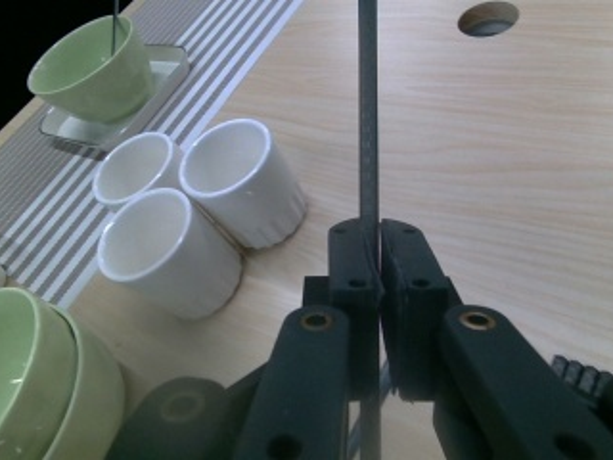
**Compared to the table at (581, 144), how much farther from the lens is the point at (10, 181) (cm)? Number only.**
23.2

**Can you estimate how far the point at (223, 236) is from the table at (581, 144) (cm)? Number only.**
23.8

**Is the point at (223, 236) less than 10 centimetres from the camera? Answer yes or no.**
No.

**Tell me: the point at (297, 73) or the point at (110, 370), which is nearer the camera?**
point at (110, 370)

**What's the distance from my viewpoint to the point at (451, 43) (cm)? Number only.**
34.5

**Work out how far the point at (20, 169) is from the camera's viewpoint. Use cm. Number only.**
48.9

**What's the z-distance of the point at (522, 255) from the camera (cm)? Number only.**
22.8

